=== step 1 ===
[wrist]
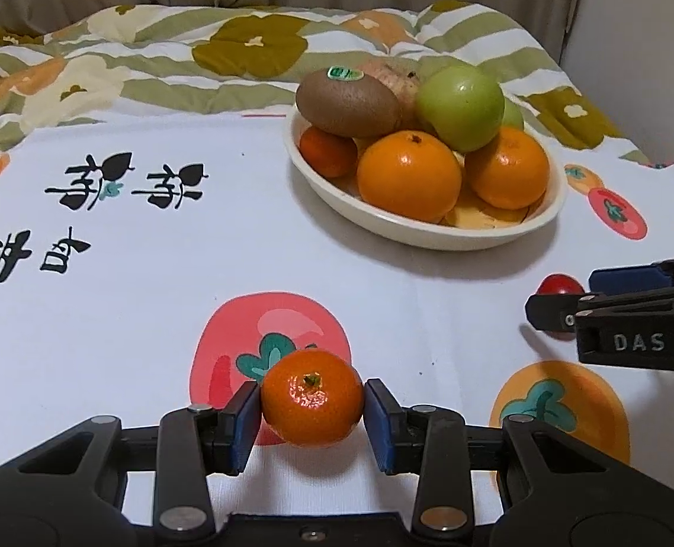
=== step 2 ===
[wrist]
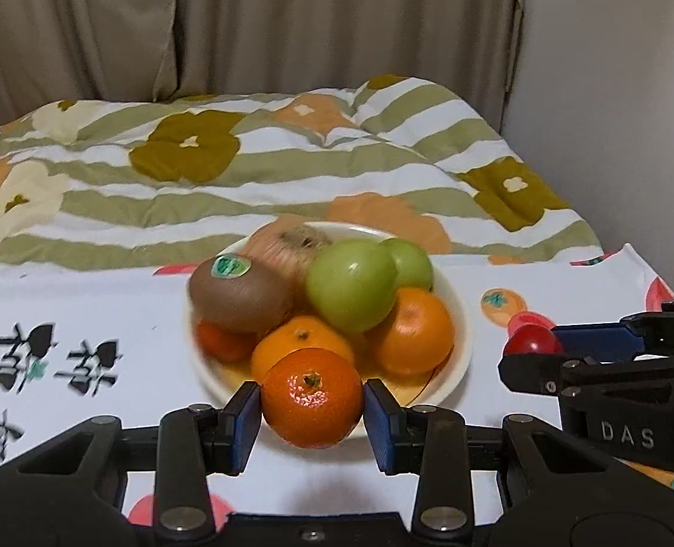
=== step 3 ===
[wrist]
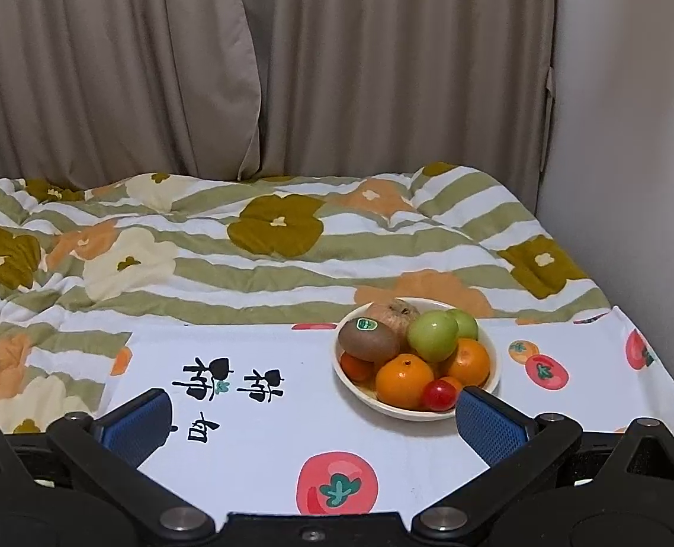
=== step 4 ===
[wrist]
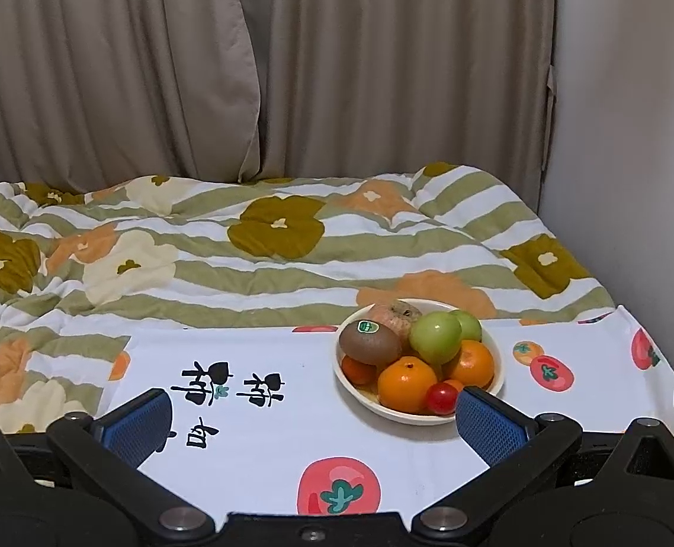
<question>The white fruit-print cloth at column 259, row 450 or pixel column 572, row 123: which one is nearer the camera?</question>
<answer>The white fruit-print cloth at column 259, row 450.</answer>
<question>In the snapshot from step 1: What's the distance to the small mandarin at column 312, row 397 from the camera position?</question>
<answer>Around 137 mm.</answer>
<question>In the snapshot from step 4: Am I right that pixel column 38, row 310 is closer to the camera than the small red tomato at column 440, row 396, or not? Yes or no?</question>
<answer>No.</answer>
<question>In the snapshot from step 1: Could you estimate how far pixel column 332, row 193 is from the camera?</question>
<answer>Around 241 mm.</answer>
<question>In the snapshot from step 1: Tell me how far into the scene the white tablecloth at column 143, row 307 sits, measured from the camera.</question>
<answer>Around 223 mm.</answer>
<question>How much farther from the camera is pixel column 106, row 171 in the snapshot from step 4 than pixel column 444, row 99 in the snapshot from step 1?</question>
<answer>1240 mm.</answer>
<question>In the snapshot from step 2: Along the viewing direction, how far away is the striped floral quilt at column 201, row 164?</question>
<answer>Around 852 mm.</answer>
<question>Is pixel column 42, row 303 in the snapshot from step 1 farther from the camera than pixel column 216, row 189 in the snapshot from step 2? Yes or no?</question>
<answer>No.</answer>
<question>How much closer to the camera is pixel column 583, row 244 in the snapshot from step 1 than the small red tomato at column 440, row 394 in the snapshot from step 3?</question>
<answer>129 mm.</answer>
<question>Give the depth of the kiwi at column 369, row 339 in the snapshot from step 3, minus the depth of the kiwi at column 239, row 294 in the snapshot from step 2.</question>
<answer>203 mm.</answer>
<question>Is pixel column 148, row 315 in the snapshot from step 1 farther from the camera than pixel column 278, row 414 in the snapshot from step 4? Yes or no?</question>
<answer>No.</answer>
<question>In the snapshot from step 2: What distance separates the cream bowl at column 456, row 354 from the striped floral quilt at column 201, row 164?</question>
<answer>Around 722 mm.</answer>
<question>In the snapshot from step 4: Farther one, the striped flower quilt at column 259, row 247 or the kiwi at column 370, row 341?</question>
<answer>The striped flower quilt.</answer>
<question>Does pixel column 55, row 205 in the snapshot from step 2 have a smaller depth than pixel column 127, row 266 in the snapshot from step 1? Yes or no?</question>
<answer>No.</answer>
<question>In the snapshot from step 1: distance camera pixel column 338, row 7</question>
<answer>Around 1192 mm.</answer>
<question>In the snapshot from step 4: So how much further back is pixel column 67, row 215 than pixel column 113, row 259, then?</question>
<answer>Around 210 mm.</answer>
